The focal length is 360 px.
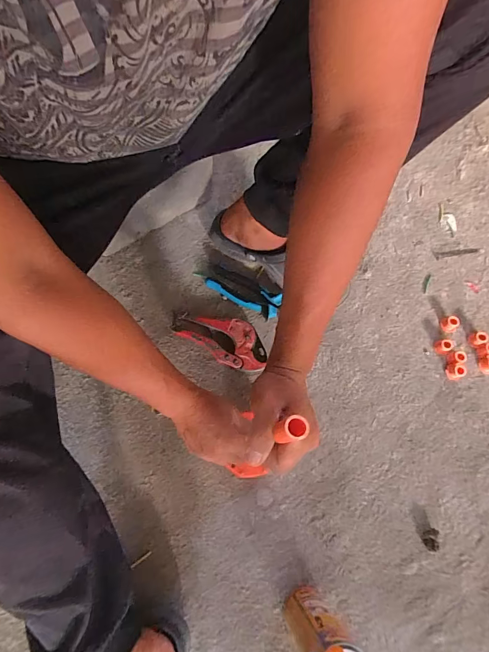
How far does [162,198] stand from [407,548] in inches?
29.01

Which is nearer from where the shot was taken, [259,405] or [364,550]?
[259,405]

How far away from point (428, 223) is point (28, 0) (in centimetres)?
80.6

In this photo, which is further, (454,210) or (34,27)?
(454,210)

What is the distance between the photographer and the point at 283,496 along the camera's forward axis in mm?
578

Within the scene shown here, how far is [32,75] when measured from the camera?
225mm

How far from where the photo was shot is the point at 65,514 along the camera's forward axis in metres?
0.38

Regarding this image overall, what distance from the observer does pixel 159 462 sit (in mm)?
583

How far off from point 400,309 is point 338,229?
0.46 metres

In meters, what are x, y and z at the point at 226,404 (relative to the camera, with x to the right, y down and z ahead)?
(-0.027, 0.110, 0.481)

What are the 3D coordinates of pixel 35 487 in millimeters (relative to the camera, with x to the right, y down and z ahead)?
(-225, 176, 361)

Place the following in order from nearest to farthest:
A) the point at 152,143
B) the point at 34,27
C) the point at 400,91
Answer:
the point at 34,27 → the point at 400,91 → the point at 152,143

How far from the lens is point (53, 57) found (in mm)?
205

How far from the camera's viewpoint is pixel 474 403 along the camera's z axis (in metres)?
0.67

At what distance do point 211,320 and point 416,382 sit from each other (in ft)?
1.30

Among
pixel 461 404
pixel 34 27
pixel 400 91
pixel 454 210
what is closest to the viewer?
pixel 34 27

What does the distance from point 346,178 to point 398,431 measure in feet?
1.61

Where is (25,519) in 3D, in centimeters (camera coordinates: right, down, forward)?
(-23.1, 20.4, 35.0)

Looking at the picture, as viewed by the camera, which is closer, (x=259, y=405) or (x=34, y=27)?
(x=34, y=27)

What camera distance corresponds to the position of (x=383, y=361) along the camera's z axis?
68.1 centimetres

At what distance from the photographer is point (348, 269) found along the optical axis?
0.34 metres

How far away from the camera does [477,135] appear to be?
902 mm

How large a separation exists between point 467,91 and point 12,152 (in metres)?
0.45
